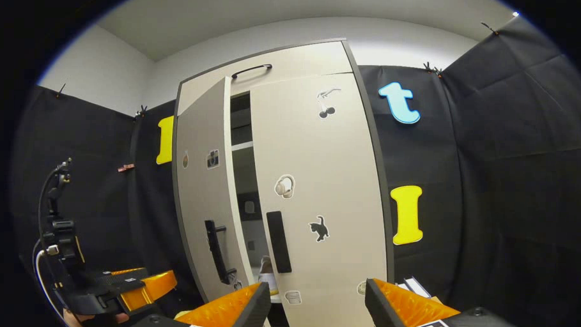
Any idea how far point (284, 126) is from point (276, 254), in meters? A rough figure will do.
Approximately 0.32 meters
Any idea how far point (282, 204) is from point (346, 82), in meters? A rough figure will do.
Approximately 0.36 meters
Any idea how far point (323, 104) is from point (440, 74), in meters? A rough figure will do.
Approximately 1.11 meters
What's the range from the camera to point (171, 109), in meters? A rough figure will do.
Approximately 1.10 meters
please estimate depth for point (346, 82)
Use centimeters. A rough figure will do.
Approximately 46 centimeters
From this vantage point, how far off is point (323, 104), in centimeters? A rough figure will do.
Approximately 45 centimeters
